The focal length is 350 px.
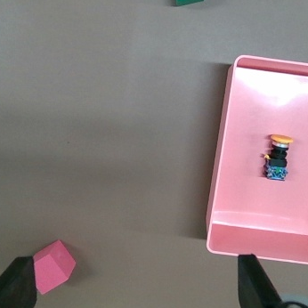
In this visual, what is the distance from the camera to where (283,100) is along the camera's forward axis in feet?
2.020

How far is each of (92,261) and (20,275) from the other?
589 millimetres

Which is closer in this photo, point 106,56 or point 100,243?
point 106,56

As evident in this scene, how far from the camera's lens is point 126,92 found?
24.59 inches

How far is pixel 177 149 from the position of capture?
64.4 centimetres

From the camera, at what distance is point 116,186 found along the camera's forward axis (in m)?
0.663

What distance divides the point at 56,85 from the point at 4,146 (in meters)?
0.154

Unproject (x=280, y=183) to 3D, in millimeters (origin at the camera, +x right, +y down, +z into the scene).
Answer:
(239, 56, 649)

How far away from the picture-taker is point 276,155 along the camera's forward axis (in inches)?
24.06

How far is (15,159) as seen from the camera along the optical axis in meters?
0.660

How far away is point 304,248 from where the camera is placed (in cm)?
61.9

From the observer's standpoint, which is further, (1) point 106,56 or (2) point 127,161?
(2) point 127,161

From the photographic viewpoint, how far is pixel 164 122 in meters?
0.633

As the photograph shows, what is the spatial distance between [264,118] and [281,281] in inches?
12.96

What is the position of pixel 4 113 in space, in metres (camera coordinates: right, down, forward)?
(-0.278, -0.076, 0.641)

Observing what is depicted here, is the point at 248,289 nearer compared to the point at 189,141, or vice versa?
the point at 248,289

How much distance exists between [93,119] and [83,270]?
0.306 metres

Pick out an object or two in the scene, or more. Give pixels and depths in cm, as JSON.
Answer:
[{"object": "button", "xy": [278, 158], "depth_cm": 61.0}, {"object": "bin", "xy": [219, 165], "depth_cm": 55.8}]
